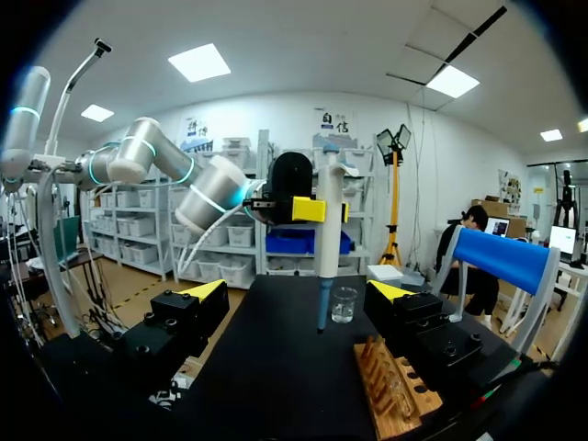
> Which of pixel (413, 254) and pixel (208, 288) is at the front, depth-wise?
pixel (208, 288)
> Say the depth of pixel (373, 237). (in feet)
6.5
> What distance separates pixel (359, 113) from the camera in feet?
7.7
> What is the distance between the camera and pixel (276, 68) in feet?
6.0
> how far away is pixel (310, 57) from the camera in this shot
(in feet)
5.3
